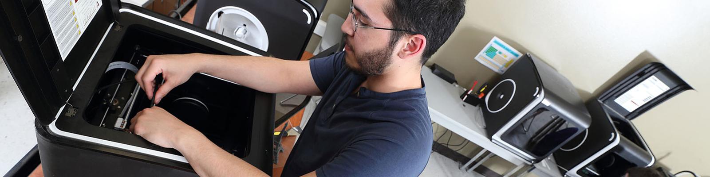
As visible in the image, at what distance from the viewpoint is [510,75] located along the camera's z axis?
6.63ft

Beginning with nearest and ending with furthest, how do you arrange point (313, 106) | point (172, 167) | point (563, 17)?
1. point (172, 167)
2. point (313, 106)
3. point (563, 17)

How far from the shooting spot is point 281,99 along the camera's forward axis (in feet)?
3.47

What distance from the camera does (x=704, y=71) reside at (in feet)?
6.23

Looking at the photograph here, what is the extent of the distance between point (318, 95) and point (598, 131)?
59.3 inches

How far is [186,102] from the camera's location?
0.80m

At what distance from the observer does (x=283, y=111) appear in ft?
3.44

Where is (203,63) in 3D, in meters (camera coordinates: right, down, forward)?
(-0.30, -0.05, 0.80)

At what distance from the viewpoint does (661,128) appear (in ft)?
7.03

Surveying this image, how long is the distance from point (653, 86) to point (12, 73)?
2.36 metres

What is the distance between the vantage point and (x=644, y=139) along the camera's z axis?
222 centimetres

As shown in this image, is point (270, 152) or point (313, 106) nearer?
point (270, 152)

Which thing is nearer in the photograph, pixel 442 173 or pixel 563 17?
pixel 563 17

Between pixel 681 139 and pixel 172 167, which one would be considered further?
pixel 681 139

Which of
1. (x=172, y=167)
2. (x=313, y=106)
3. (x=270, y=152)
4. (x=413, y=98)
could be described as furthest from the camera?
(x=313, y=106)

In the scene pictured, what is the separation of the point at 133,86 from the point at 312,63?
441mm

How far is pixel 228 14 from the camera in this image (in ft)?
3.66

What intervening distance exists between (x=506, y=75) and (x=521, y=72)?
0.48ft

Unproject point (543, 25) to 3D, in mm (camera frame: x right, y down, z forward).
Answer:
(957, -323, 2014)

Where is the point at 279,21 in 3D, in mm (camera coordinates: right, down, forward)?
(-213, -190, 1117)

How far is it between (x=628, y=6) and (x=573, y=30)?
0.80ft

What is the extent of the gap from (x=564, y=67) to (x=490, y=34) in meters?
0.44

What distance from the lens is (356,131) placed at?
0.76 m
